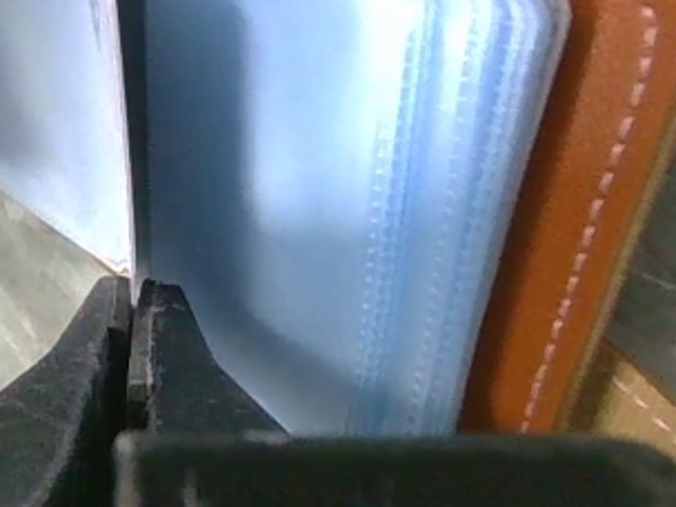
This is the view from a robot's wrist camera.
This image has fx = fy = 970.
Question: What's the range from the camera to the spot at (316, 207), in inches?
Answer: ~4.6 in

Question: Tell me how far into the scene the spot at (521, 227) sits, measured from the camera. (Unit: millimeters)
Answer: ~104 mm

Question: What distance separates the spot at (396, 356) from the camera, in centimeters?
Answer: ~11.6 cm

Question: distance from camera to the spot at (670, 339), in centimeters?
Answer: ~11.1 cm

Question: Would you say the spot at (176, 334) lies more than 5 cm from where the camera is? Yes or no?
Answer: yes

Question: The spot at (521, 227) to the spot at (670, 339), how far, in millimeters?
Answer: ~21 mm

